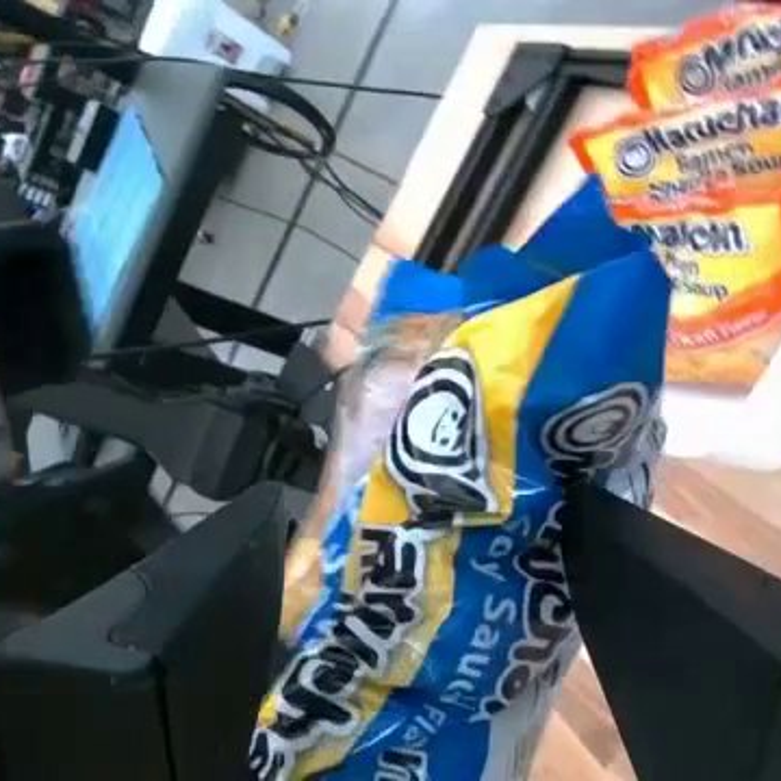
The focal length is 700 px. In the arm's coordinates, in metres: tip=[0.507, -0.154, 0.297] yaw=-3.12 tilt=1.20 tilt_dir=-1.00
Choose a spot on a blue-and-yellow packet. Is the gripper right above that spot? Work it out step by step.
Blue-and-yellow packet: at (484, 510)
Where the gripper would land: (434, 513)
Gap right in the image ≈ 0.014 m
Gap up in the image ≈ -0.004 m
Image right, in the arm's axes = (cos(yaw), sin(yaw)) = (cos(-3.12), sin(-3.12)) = (-1.000, -0.022)
Image up, in the arm's axes = (-sin(yaw), cos(yaw)) = (0.022, -1.000)
Move = gap right · image right + gap up · image up = 0.014 · (-1.000, -0.022) + (-0.004) · (0.022, -1.000) = (-0.014, 0.004) m
Target = tip + move = (0.507, -0.154) + (-0.014, 0.004) = (0.493, -0.150) m
Distance to move = √((-0.014)² + 0.004²) = 0.015 m
Lined up (within 0.02 m)? 0.015 < 0.02, so yes
